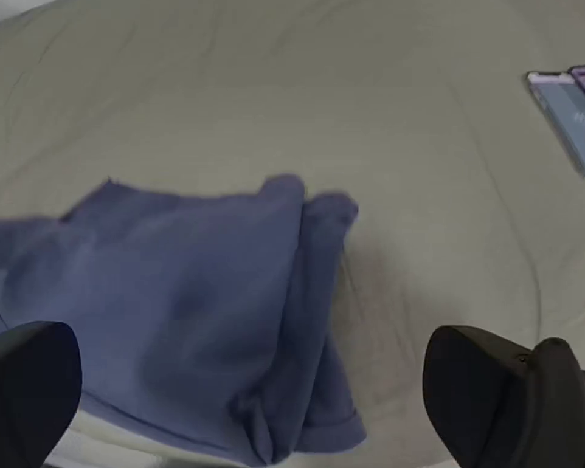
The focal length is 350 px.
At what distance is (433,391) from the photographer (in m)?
0.11

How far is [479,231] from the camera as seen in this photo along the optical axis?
9.37 inches

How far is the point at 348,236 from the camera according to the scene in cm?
25.0

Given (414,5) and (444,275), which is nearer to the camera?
(444,275)

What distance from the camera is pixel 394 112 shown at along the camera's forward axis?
0.30 meters

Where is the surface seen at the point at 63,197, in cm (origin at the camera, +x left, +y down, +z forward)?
(22.6, -2.7, 29.2)

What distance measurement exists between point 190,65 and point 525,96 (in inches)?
15.62

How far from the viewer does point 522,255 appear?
0.22m

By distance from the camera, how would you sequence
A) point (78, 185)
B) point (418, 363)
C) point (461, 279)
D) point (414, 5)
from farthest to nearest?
point (414, 5), point (78, 185), point (461, 279), point (418, 363)

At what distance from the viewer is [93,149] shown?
322mm

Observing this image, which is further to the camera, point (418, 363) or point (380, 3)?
point (380, 3)

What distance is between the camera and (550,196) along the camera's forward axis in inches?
9.49

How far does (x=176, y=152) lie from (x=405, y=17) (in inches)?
13.71

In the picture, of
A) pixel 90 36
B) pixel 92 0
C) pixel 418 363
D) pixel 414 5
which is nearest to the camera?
pixel 418 363

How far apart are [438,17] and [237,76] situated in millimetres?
289

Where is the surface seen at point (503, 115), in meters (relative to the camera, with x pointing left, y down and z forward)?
(-0.211, -0.105, 0.288)

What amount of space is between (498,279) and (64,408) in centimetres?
25.2

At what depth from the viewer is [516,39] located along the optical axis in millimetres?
343

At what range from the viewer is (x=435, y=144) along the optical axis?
11.08 inches

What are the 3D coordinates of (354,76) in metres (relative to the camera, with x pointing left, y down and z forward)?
(-0.068, -0.163, 0.335)

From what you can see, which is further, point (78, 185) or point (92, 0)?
point (92, 0)

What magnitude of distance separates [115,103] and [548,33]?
0.59 meters
